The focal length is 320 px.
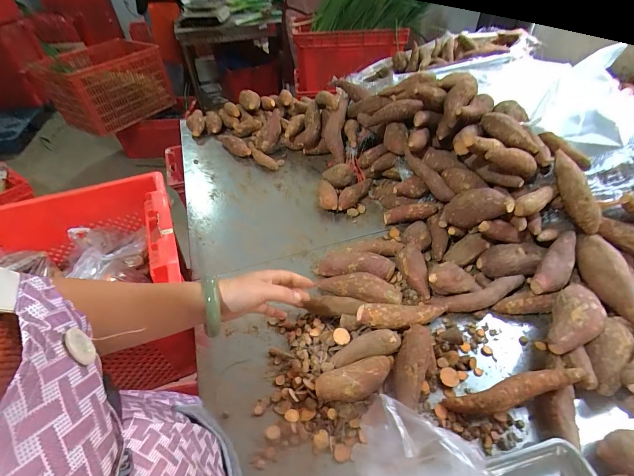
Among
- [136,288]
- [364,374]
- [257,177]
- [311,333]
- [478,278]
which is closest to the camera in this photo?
[136,288]

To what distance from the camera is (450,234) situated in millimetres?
683

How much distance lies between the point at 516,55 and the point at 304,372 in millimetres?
1110

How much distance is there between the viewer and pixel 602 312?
1.607ft

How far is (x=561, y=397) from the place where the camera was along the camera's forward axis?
0.453 metres

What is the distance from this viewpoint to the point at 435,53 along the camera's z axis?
1242 mm

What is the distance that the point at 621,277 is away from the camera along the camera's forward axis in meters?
0.504

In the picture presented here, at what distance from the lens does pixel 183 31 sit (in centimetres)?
213.4

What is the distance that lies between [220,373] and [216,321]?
0.177m

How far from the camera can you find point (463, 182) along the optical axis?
711mm

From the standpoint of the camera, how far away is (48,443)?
0.491ft

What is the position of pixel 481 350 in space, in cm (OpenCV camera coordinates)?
(27.9, 19.1, 54.3)

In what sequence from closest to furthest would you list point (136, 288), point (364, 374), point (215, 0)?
point (136, 288) → point (364, 374) → point (215, 0)

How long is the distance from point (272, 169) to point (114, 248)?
45.2 centimetres

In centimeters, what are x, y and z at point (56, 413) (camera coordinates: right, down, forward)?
(-12.9, 8.7, 15.9)

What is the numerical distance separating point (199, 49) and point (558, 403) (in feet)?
8.952

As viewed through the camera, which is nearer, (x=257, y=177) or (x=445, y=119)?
(x=445, y=119)

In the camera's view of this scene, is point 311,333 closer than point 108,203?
Yes

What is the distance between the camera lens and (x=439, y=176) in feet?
2.359

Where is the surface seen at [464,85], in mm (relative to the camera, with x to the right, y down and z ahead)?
(332, -344, 721)

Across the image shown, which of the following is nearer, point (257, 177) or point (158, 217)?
point (158, 217)

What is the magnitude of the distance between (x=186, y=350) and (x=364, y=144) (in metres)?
0.716

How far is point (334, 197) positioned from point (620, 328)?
56.3 centimetres
